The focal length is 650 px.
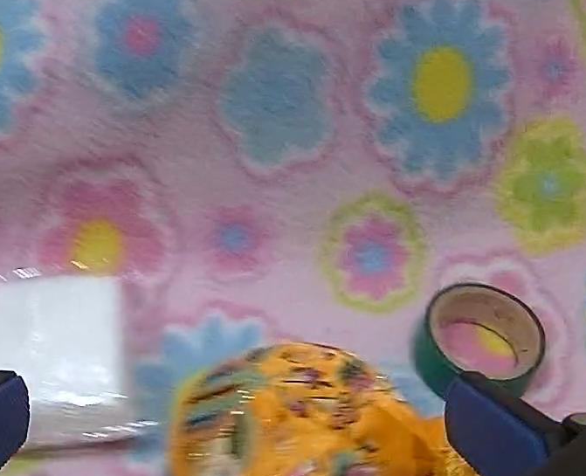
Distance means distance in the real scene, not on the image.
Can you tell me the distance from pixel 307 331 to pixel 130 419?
78 millimetres

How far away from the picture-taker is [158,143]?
0.246 m

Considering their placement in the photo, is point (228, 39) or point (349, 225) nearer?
point (228, 39)

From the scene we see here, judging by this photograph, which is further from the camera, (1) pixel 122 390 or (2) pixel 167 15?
(2) pixel 167 15

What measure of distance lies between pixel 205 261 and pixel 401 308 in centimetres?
7.9

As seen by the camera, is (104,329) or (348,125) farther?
(348,125)

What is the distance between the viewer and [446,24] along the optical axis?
0.248m

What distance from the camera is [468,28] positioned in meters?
0.249

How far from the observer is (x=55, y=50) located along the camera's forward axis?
230 millimetres

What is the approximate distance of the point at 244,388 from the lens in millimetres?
167

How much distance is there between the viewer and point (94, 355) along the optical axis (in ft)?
0.647

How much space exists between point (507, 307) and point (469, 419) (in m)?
0.122

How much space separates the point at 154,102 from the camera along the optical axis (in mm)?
240

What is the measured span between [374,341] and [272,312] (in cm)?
4.0

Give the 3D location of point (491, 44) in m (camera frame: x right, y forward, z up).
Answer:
(0.083, 0.252, 0.079)

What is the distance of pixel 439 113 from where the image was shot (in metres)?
0.258

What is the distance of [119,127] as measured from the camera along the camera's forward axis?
0.240 meters

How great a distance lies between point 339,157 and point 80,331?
12.2 centimetres

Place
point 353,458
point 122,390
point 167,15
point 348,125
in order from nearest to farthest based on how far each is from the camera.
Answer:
point 353,458
point 122,390
point 167,15
point 348,125

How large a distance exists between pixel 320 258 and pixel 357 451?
11.8cm

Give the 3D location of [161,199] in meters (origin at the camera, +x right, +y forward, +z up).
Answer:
(-0.052, 0.253, 0.015)

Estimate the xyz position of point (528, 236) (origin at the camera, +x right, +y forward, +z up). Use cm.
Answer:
(10.2, 26.9, 0.1)

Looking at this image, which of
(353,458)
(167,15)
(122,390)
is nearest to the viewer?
(353,458)
